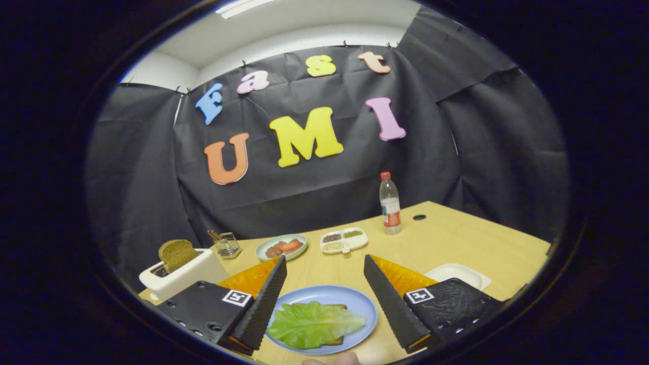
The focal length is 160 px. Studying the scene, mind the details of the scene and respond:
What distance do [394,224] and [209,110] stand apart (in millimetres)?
1317

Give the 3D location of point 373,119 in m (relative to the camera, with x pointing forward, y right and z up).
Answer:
(0.833, 0.252, 0.422)

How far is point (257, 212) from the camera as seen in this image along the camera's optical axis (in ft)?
2.732

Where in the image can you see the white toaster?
(178, 276)

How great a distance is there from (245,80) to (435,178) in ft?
4.784

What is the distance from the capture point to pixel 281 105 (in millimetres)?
820

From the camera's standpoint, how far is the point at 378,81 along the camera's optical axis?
819 mm

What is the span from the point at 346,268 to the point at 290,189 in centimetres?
57.3

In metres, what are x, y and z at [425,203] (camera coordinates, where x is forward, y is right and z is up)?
(0.707, 0.479, -0.106)

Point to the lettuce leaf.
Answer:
(315, 324)

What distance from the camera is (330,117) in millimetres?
841

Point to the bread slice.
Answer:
(338, 340)

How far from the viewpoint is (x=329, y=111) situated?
2.750ft

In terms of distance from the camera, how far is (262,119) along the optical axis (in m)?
0.823

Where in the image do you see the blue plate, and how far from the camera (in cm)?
[361, 304], 20.5 cm

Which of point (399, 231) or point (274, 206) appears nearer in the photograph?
point (399, 231)

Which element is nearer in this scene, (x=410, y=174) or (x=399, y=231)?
(x=399, y=231)

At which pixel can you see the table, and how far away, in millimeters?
(456, 243), 312 millimeters

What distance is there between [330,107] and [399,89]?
492mm

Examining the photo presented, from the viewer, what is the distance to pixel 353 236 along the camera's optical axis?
0.552m

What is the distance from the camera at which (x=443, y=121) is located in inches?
30.45
